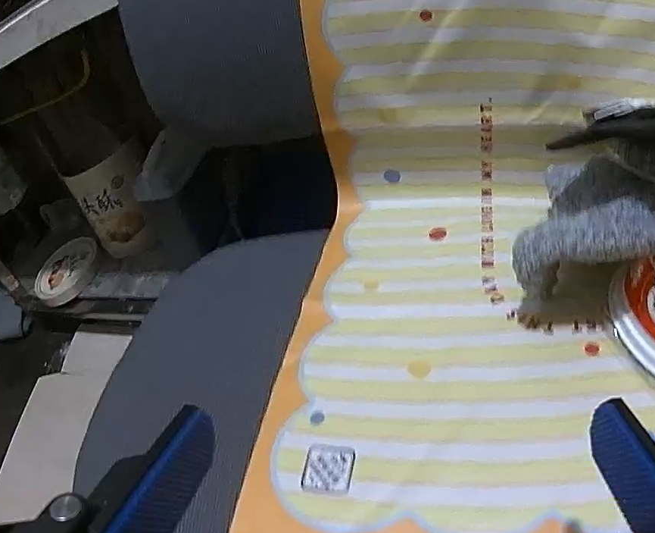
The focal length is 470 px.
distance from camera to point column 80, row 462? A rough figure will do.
around 298 millimeters
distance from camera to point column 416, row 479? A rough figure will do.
around 239 millimeters
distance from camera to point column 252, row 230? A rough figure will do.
around 491 millimeters
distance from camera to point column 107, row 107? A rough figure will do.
around 1006 millimeters
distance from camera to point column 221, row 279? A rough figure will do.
around 414 millimeters
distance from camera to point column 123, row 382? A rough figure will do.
around 346 millimeters
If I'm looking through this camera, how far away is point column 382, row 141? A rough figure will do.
around 401 millimeters
